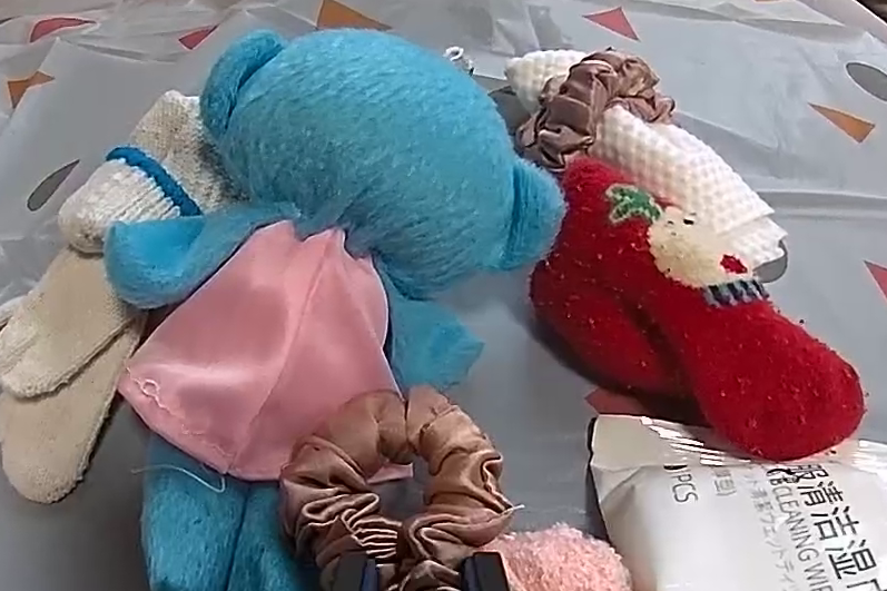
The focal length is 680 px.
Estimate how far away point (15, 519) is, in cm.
16.4
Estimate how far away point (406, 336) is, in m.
0.17
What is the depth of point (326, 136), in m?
0.14
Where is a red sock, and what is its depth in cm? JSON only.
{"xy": [640, 288], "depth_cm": 15.5}
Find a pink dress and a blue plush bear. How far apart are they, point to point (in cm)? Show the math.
Pink dress: pixel (275, 343), depth ≈ 14.1 cm
Blue plush bear: pixel (362, 137), depth ≈ 14.2 cm
Offset in the image plane ≈ 4.9 cm
Depth offset = 14.2 − 14.1 = 0.1 cm
Total distance = √(offset in the image plane² + depth offset²) = √(4.9² + 0.1²) = 4.9 cm
